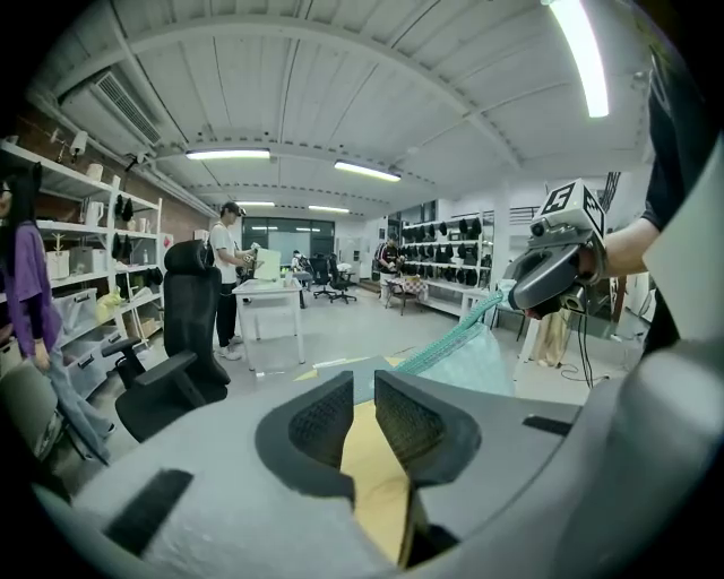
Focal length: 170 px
For this image, determine the depth of the point at (399, 328).
A. 5.02 meters
B. 2.79 meters

B

closer one? the point at (453, 308) / the point at (419, 146)
A. the point at (419, 146)
B. the point at (453, 308)

A

Say which is more distant from the camera: the point at (273, 333) or the point at (233, 273).
A. the point at (233, 273)
B. the point at (273, 333)

B

Distance of the point at (365, 217) from the lens?
A. 2.80 meters
B. 17.55 meters
C. 5.16 meters
D. 9.52 meters

C

